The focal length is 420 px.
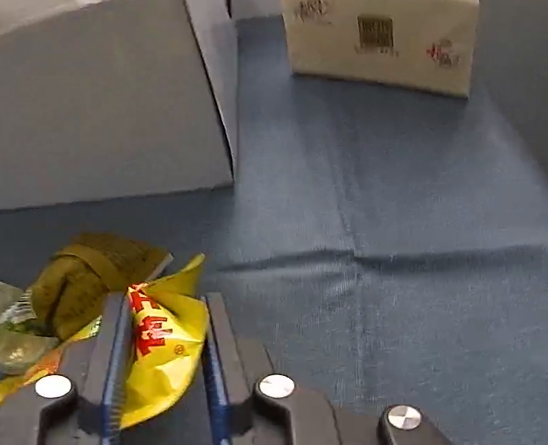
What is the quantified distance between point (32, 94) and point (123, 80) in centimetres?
5.1

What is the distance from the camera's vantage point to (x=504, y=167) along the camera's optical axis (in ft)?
0.73

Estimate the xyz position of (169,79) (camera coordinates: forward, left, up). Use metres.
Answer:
(0.183, 0.046, 0.066)

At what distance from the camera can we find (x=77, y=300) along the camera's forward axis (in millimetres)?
162

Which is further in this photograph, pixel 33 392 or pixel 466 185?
pixel 466 185

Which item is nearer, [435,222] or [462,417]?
[462,417]

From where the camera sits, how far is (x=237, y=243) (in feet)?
0.70

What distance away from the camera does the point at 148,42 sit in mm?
167

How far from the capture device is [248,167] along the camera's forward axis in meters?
0.25

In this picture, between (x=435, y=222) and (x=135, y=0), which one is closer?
(x=135, y=0)

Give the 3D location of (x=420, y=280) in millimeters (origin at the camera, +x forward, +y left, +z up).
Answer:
(186, -69, -27)

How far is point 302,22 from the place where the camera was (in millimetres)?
269

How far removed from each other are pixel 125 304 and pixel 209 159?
5.11 inches

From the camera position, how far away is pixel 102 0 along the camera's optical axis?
0.490ft

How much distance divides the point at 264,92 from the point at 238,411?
25.8cm

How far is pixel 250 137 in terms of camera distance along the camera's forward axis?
26.4 cm

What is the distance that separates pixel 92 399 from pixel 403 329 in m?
0.14

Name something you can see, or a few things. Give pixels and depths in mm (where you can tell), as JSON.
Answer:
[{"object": "clear wrapped snack", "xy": [4, 328]}, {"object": "olive packet", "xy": [93, 274], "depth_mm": 167}, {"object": "yellow pouch", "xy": [162, 356], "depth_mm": 100}, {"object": "tissue pack", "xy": [381, 27], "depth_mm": 251}]
